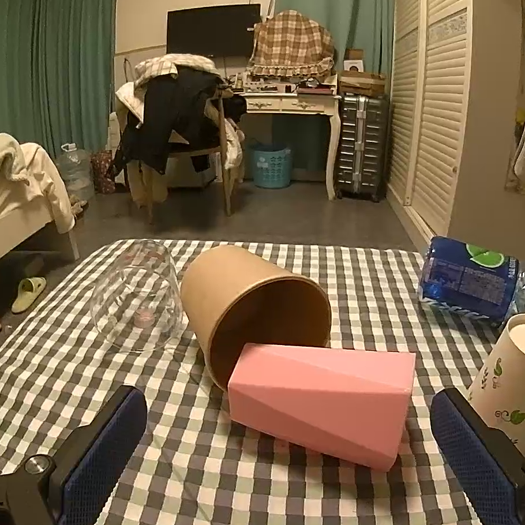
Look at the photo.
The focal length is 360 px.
A lid slides in horizontally and hides the blue plastic bottle at (465, 278) only after hiding the brown paper cup at (225, 294). From which side of the image does it enter: left or right?
left
Which side of the brown paper cup at (225, 294) needs a block so the blue plastic bottle at (465, 278) can't slide sideways into it, left or right, from the camera's view?
right
